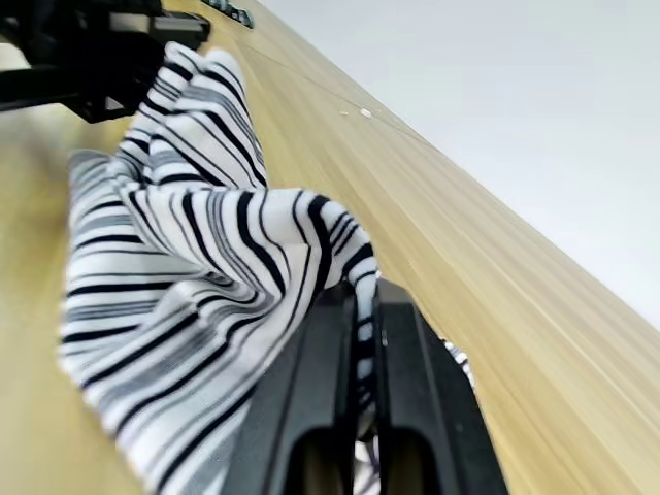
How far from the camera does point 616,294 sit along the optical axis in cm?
55.3

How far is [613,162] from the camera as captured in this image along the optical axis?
1.739ft

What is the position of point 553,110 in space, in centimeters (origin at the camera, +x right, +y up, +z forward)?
(41.1, 29.1, 59.0)

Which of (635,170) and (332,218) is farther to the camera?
(635,170)

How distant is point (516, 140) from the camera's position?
2.085ft

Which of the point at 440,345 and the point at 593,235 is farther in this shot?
the point at 593,235

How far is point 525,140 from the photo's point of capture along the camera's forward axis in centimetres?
62.3

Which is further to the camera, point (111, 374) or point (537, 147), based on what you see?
point (537, 147)

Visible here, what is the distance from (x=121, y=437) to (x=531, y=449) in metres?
0.238

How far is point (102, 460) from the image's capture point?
11.7 centimetres

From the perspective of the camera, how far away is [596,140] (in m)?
0.545

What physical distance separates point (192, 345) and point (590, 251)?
67.2 centimetres

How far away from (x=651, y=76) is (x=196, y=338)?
0.743 metres

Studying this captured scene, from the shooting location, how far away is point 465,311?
0.967ft

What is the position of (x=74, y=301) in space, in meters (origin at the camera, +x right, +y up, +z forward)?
(-0.112, -0.016, 0.134)

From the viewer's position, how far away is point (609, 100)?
527 mm

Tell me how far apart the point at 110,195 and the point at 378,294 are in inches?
6.09

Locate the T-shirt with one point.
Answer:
(206, 258)
